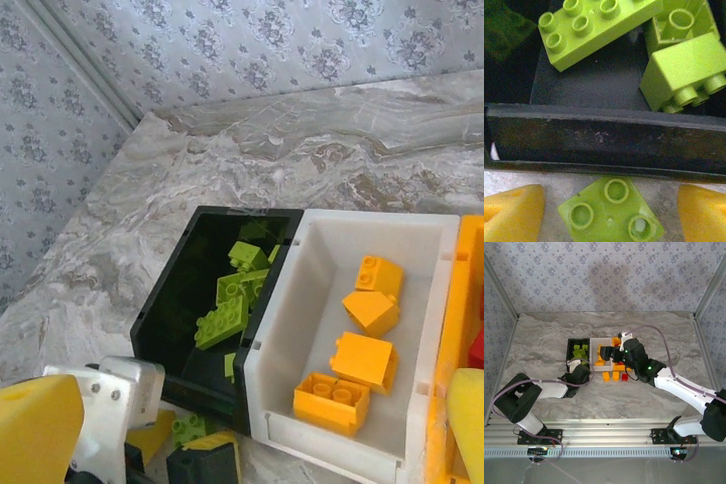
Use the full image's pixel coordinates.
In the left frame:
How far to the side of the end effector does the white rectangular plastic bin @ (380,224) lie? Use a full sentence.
The side-to-side move that centers the gripper on the white rectangular plastic bin @ (380,224) is 9.1 cm right.

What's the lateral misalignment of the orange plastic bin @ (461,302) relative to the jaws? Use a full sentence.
The side offset from the fingertips to the orange plastic bin @ (461,302) works out to 12.1 cm right.

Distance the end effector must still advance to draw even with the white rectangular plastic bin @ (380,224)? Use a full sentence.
The along-axis distance from the fingertips to the white rectangular plastic bin @ (380,224) works out to 20.8 cm.

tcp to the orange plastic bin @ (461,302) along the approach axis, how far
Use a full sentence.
Moving straight along its axis, the tool tip reaches the level of the orange plastic bin @ (461,302) after 12.9 cm.

